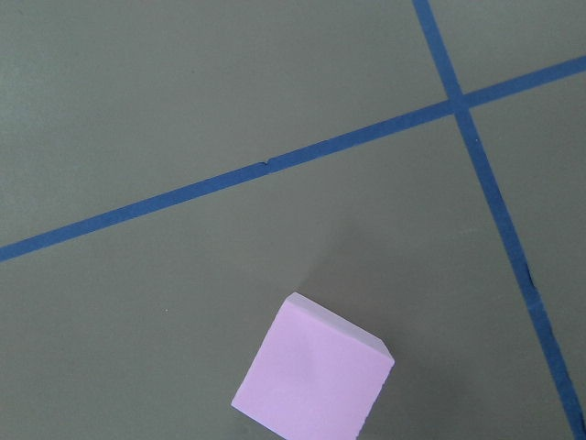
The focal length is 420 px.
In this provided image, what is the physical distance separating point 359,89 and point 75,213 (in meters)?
0.214

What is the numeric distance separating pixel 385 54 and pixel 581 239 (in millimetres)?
170

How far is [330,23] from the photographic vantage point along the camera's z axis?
290mm

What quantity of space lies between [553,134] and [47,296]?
1.162 feet

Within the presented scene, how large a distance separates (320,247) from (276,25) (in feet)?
0.512

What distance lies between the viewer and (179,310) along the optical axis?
0.938ft

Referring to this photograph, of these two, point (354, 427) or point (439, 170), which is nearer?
point (354, 427)

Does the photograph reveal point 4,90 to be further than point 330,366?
Yes

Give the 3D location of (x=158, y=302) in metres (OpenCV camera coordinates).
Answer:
(-0.091, 0.054, 0.288)

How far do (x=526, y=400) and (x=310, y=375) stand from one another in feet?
0.470

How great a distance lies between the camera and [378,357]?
0.208 meters

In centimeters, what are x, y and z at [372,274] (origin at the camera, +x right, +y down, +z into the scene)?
(5.1, 3.4, 27.3)

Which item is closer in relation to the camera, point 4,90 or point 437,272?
point 437,272

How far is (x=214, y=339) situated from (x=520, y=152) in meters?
0.231

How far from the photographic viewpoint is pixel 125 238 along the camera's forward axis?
0.294 m

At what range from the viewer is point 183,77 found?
0.298 meters

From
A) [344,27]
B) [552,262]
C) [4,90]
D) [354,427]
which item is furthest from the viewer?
[4,90]

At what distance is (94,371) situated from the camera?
0.289 meters

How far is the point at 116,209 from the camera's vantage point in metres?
0.296

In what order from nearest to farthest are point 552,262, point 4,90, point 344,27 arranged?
point 552,262, point 344,27, point 4,90

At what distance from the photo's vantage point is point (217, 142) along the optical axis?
0.957 ft

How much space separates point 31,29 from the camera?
31.5 centimetres

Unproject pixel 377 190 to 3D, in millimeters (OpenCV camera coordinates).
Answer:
(55, -21, 277)
